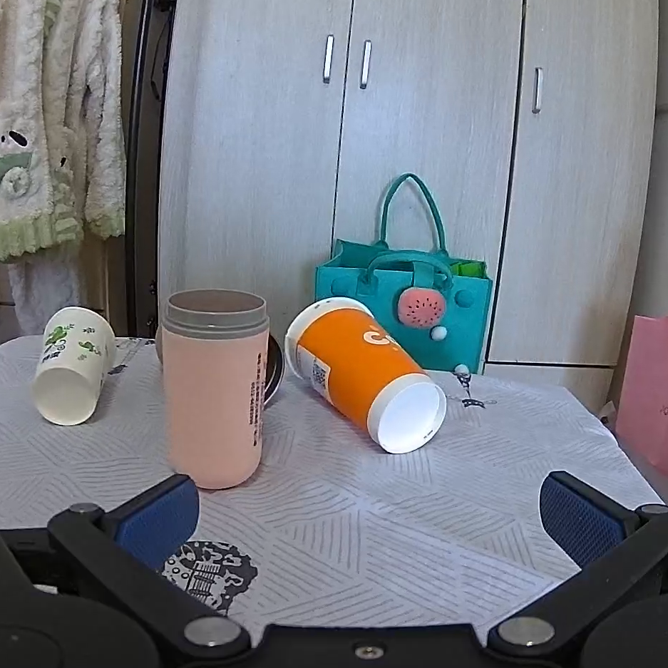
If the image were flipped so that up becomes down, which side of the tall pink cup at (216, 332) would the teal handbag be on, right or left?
Right.
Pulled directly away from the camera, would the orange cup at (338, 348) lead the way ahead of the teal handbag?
No.
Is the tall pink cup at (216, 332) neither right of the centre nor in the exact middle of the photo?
Yes.
